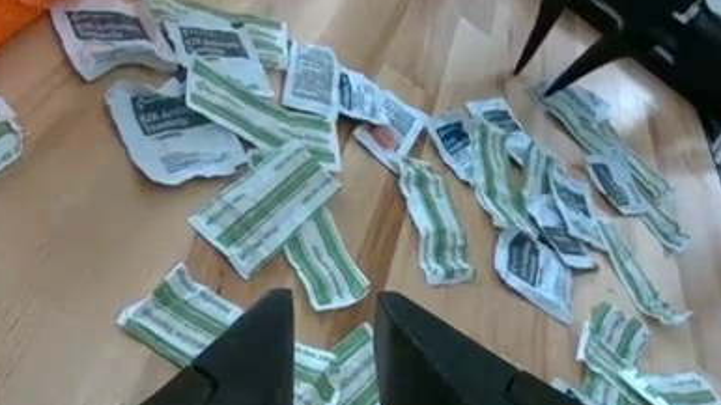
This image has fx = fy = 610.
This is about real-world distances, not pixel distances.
1. I want to know how far the spot at pixel (413, 275) is from the spot at pixel (109, 152).
About 6.2 inches apart.
2. Under 8 inches from the camera, the spot at pixel (516, 135)?
no
3. Which is at a greater distance from the camera, the spot at pixel (479, 312) or the spot at pixel (98, 307)?
I think the spot at pixel (479, 312).
4. Camera distance of the spot at pixel (413, 275)?
That's 12.1 inches.
5. Is the spot at pixel (109, 152) less than 15 inches out from the lens?
yes
6. What's the camera's distance to the spot at pixel (152, 97)?
Maybe 10.6 inches.
7. Depth reading at the spot at pixel (533, 12)?
25.7 inches from the camera.
